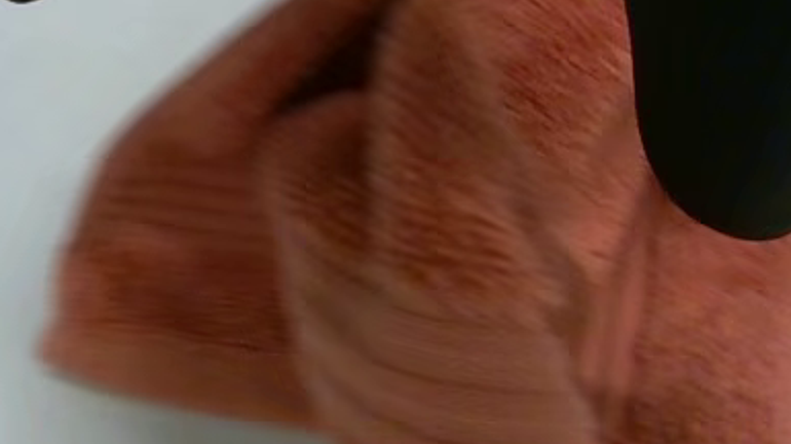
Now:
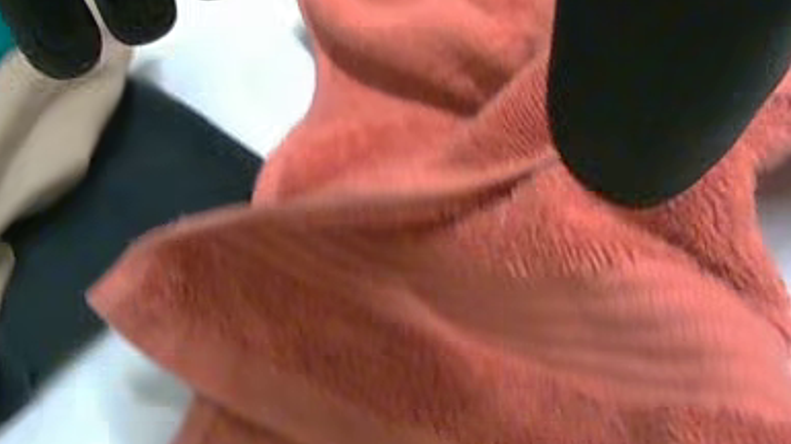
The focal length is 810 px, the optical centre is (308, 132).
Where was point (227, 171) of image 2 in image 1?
out of view
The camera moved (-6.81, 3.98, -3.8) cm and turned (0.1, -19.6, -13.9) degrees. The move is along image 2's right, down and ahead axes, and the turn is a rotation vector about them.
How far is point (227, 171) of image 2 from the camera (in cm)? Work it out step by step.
Same point in image 1: out of view, so can't triangulate
Depth by eye ≈ 32.9 cm
